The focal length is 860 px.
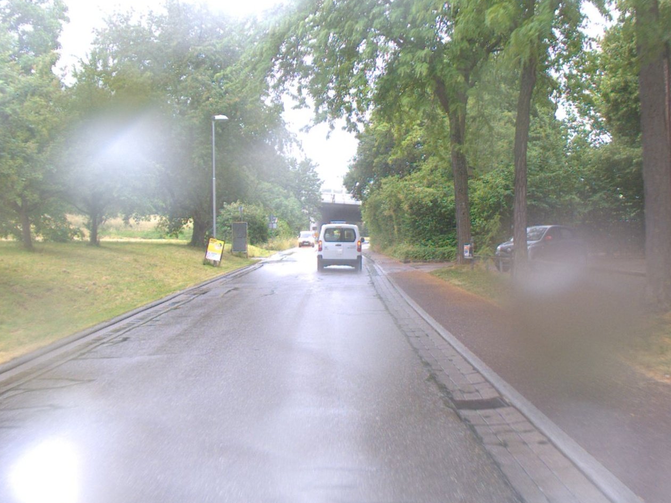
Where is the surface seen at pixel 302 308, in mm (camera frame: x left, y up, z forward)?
(628, -1035, 16419)

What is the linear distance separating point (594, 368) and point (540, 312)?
5.06 m

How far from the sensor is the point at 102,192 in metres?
30.4

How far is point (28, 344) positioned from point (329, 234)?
2168 cm

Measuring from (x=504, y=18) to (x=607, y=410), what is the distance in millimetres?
3992

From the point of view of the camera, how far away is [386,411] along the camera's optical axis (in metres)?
7.25

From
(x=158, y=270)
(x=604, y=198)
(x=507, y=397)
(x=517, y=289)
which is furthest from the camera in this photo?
(x=604, y=198)

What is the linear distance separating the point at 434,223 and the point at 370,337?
30.4 metres

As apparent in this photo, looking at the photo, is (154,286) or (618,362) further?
(154,286)

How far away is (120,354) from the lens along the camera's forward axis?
432 inches

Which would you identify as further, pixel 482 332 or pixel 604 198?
pixel 604 198

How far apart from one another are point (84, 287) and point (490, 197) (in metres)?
24.5

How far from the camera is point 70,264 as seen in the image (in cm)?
2239

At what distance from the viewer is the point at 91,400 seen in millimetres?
7976

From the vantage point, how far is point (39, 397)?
8286mm

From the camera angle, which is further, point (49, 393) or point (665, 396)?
point (49, 393)

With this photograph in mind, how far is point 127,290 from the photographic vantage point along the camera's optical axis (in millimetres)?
20711

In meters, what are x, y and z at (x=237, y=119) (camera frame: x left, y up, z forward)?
(4.68, 6.02, 40.90)

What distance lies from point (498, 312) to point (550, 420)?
8.36 meters

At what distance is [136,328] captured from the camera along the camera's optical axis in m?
13.8

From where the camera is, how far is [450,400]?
25.3 ft

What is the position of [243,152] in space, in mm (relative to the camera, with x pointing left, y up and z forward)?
(4571, 4744, 42898)

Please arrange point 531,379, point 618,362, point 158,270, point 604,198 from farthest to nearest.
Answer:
point 604,198
point 158,270
point 618,362
point 531,379
